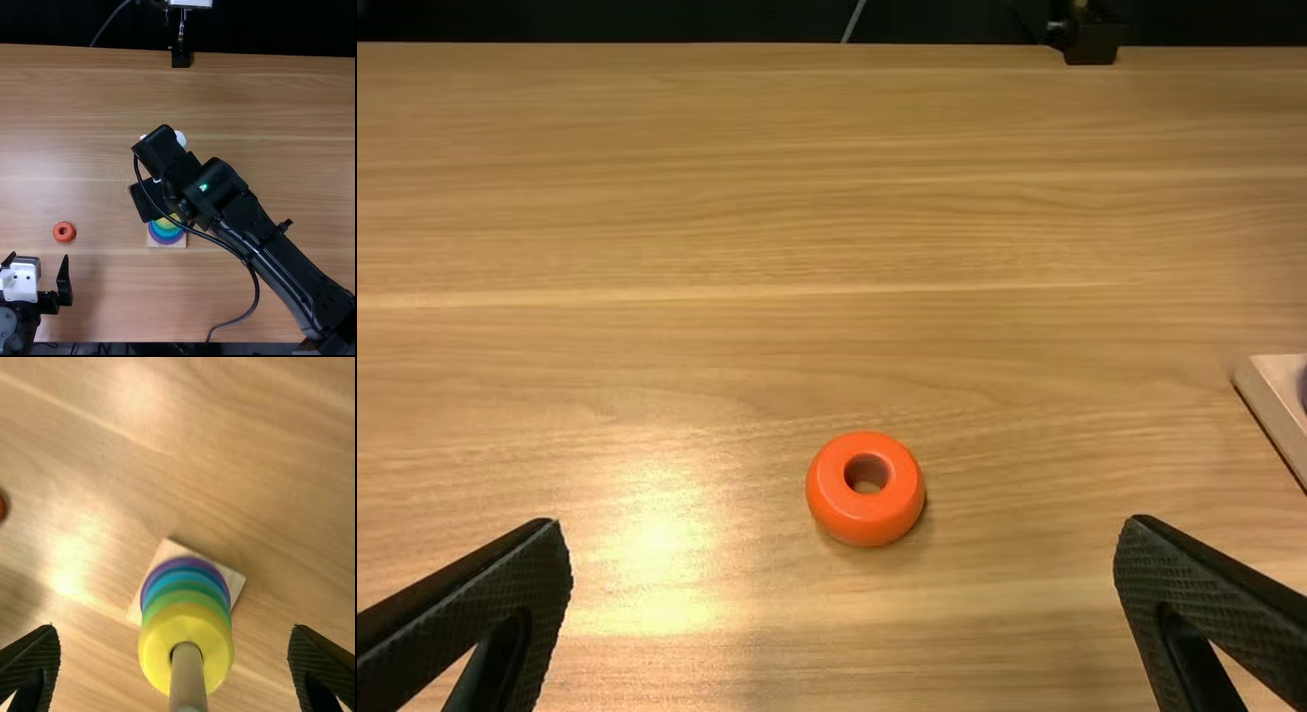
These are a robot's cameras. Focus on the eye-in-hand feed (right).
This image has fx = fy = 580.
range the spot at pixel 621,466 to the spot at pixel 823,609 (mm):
98
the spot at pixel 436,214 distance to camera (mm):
342
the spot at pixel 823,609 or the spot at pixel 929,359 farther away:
spot at pixel 929,359
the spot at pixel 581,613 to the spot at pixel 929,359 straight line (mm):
174
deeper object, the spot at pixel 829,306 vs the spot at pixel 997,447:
spot at pixel 829,306
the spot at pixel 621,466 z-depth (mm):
230
